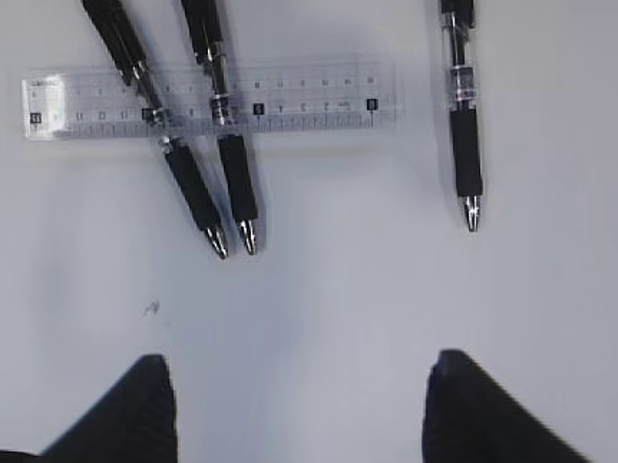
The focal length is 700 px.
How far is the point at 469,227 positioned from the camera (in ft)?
1.036

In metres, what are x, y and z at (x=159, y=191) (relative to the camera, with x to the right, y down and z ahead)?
(-0.069, -0.019, 0.326)

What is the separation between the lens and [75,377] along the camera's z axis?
33.2cm

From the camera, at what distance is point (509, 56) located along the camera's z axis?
12.38 inches

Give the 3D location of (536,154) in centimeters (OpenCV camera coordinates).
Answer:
(10.2, -3.5, 31.6)

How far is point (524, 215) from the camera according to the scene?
12.50 inches

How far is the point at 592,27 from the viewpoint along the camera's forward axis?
0.312 metres

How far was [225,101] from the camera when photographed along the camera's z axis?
1.024 ft

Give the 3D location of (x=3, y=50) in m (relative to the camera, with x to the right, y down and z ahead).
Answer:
(-0.141, -0.084, 0.326)

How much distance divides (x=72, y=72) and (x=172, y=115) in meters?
0.053

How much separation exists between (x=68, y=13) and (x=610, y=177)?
0.839 feet

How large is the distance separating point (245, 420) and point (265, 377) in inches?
0.88

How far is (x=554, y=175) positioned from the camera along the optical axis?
31.6cm

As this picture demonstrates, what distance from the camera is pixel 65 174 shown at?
12.89 inches

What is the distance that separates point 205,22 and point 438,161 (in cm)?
12.1

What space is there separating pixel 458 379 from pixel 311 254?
22.0 cm

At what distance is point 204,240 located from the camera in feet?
1.068

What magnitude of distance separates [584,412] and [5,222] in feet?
0.917
